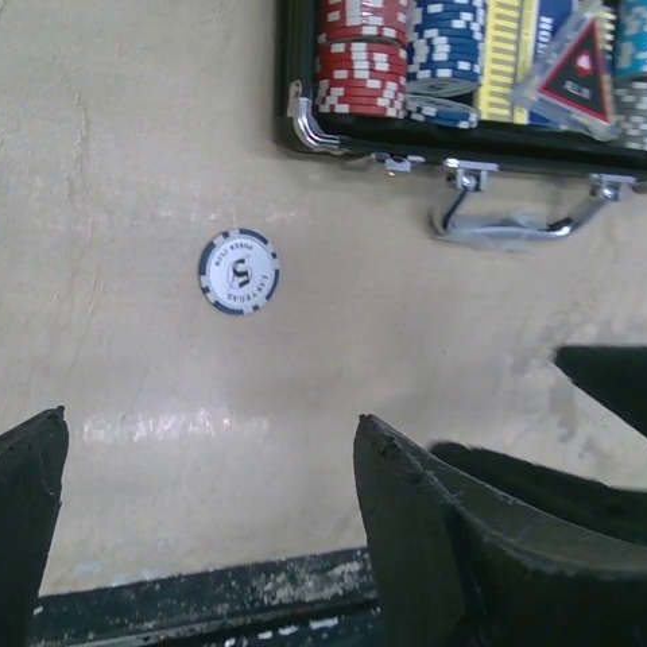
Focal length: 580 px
Q: Along the approach vector, what's the offset from the TCP to the blue-and-white poker chip at (239, 268), in centimeters? Just the number.
A: 12.1
Q: By how much, and which way, is the blue-and-white poker chip at (239, 268) off to the side of the gripper, in centimeters?
A: 0.7 to the right
